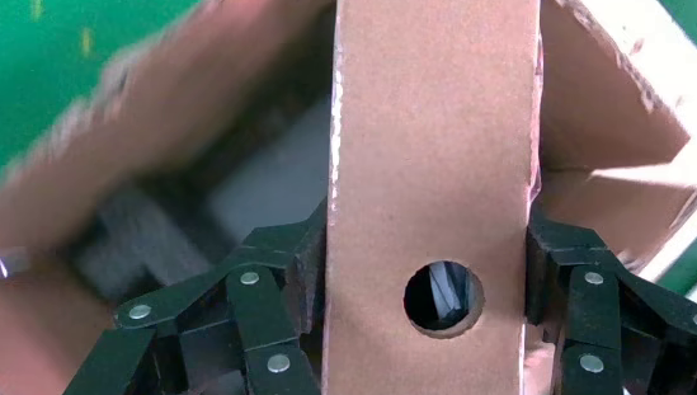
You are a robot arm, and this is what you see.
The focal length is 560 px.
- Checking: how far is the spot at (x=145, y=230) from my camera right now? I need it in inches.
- The spot at (x=145, y=230) sits about 18.8 in away.
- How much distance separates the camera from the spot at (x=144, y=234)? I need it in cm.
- Estimated at 47.8 cm.
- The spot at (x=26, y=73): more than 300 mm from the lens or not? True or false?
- True
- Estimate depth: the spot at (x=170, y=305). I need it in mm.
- It's roughly 108 mm from the lens.
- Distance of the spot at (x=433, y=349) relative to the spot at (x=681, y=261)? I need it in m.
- About 0.511 m apart.
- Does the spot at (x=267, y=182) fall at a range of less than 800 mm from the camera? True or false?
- True
